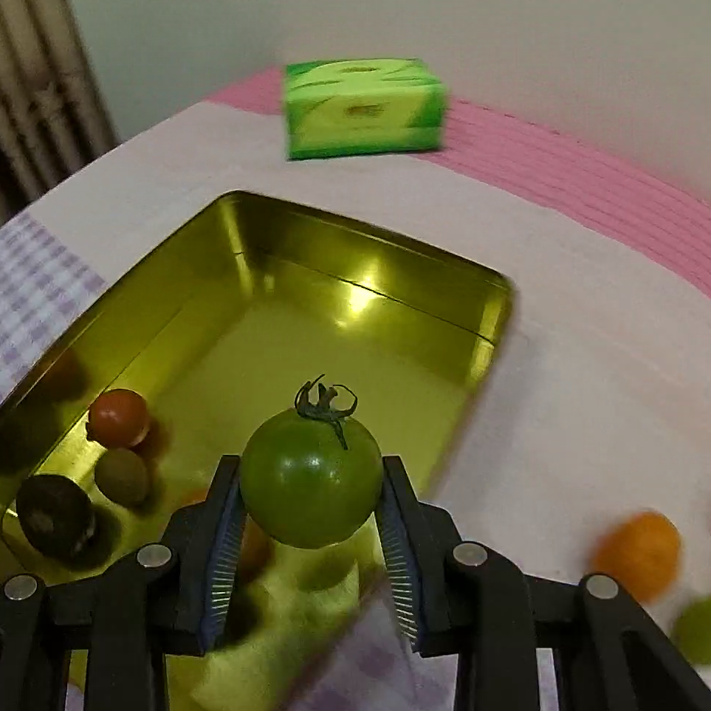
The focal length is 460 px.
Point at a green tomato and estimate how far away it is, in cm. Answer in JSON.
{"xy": [311, 486], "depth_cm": 9.9}
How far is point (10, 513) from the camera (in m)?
0.192
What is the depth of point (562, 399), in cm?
20.4
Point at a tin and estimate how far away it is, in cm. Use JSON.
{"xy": [311, 308], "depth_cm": 25.3}
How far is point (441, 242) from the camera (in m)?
0.282
